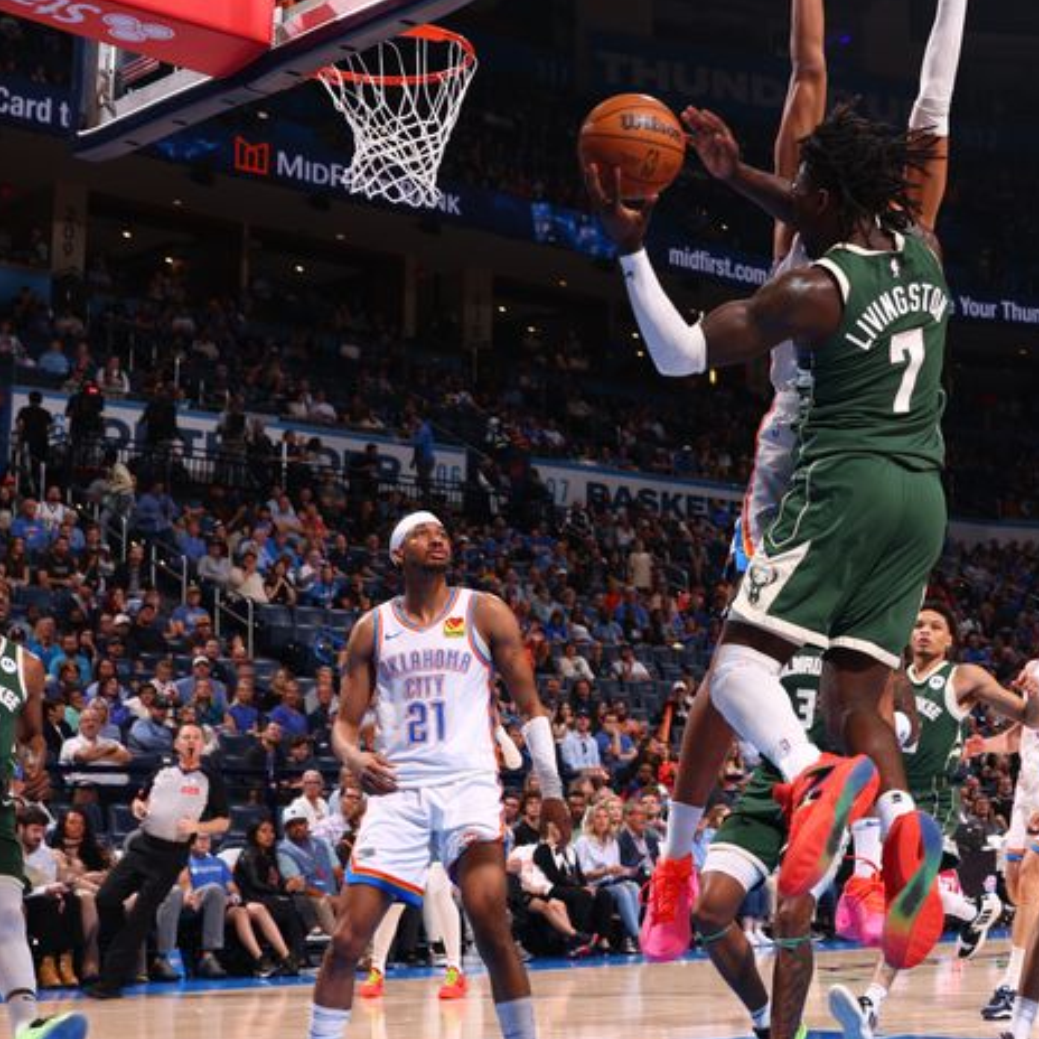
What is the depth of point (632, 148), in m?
4.930
